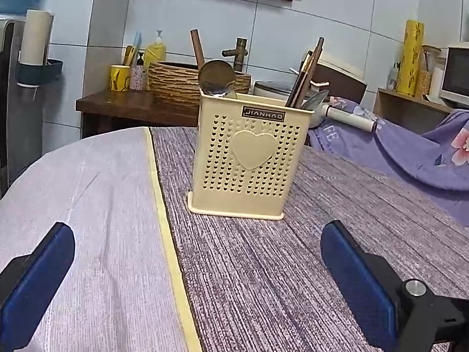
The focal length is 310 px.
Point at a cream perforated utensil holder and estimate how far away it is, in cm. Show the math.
Position in the image: (250, 143)
Endpoints: (196, 150), (297, 164)
Apparent span = √((297 − 196)² + (164 − 150)²) = 102 px
Actual span ≈ 13.4 cm
Depth = focal length × actual span ÷ apparent span = 310 × 13.4 ÷ 102 = 40.7 cm
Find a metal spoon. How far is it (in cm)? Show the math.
Position in the image: (216, 76)
Endpoints: (198, 79), (235, 79)
Apparent span = 235 − 198 = 37 px
Actual span ≈ 4.6 cm
Depth = focal length × actual span ÷ apparent span = 310 × 4.6 ÷ 37 = 38.5 cm
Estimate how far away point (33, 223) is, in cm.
30.9
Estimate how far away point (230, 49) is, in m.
1.39
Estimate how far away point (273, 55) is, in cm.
138.1
